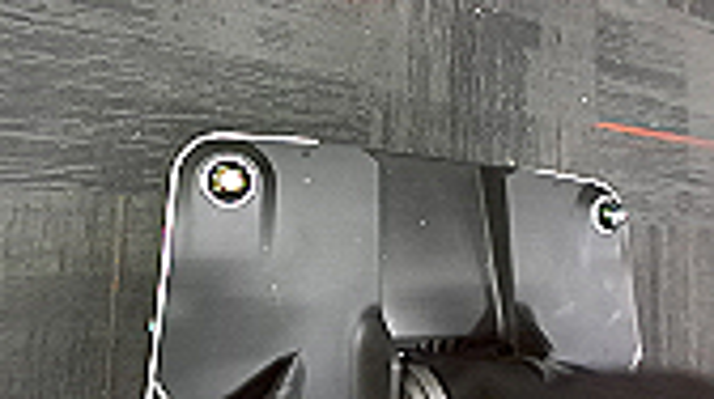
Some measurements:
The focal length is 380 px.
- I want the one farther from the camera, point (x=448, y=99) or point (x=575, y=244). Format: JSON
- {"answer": "point (x=448, y=99)"}
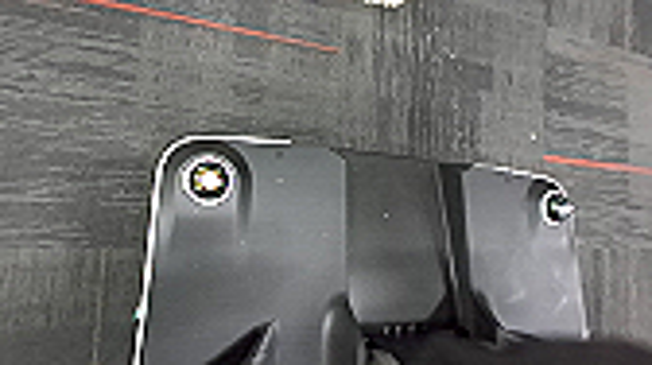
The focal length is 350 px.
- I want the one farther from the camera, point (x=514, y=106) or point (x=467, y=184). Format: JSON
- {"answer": "point (x=514, y=106)"}
